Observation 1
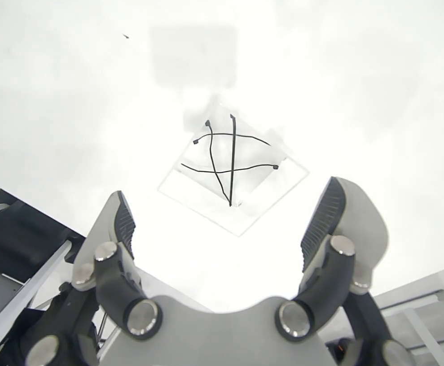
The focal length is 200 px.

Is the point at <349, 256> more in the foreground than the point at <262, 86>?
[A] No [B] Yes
B
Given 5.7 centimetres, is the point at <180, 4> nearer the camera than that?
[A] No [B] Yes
A
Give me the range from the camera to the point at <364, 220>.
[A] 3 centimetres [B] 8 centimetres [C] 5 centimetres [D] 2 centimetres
B
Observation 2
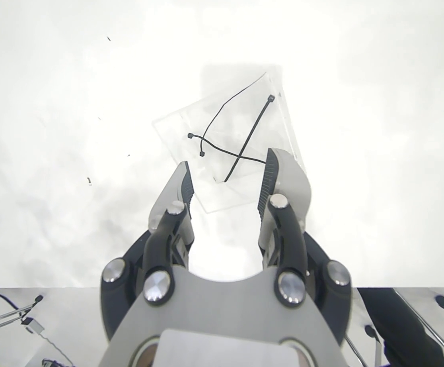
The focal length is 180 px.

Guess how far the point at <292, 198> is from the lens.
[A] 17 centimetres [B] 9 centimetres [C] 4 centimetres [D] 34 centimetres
B
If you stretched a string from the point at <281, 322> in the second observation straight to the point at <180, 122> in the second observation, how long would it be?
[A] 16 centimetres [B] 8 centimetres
A
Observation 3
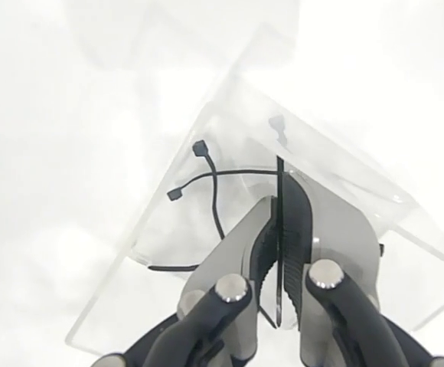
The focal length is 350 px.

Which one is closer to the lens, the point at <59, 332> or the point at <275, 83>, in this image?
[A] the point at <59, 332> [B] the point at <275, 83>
B
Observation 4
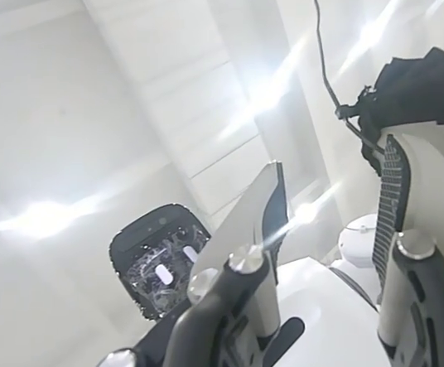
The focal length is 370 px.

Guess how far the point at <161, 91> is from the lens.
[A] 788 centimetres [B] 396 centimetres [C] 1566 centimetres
B
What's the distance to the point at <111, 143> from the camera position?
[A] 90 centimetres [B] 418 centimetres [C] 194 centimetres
B
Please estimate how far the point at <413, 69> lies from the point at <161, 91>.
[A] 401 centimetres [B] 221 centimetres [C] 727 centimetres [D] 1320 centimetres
A
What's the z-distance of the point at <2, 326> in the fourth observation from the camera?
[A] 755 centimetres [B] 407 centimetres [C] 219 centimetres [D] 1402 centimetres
B
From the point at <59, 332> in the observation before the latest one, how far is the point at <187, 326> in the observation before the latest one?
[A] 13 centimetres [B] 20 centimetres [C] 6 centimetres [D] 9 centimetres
A
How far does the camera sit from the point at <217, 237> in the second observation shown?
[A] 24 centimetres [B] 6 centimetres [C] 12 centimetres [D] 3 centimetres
A
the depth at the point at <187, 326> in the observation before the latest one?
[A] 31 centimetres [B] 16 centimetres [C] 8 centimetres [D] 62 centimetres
C
